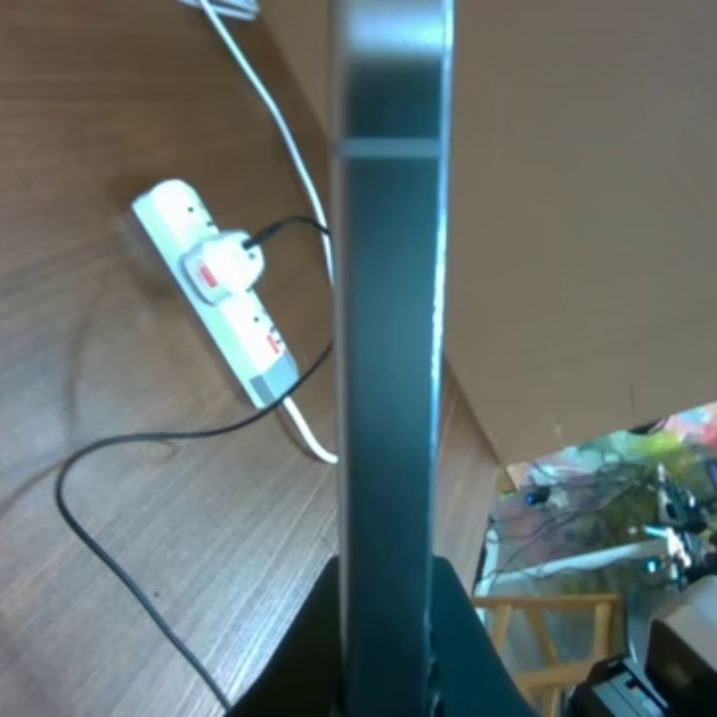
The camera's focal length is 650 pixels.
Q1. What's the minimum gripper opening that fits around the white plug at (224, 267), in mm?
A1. ~65 millimetres

